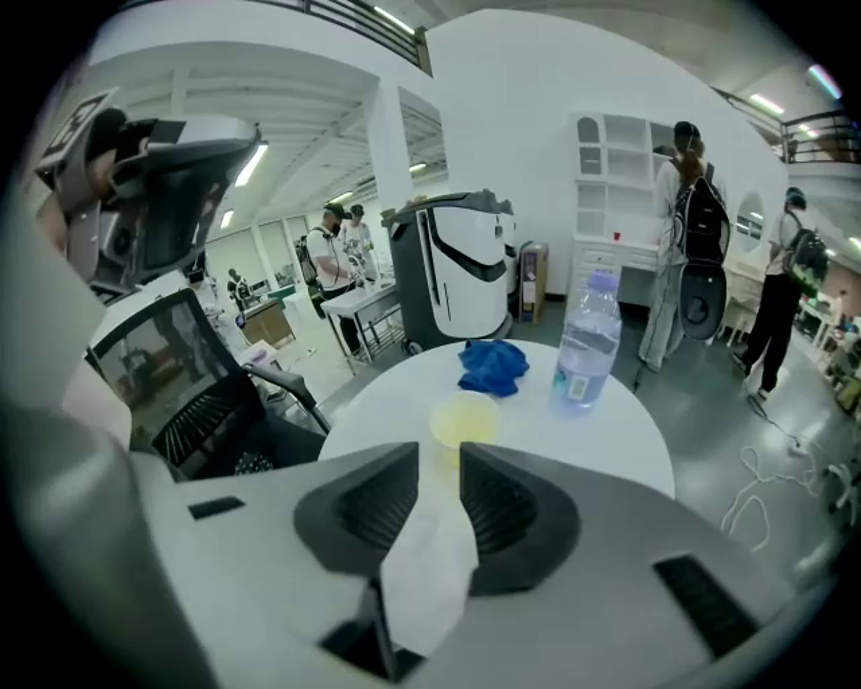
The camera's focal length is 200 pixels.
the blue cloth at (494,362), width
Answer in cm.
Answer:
10.2
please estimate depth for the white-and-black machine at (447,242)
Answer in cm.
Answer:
99.0
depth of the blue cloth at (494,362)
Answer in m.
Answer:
0.306
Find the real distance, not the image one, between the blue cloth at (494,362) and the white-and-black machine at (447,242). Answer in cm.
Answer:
87.6
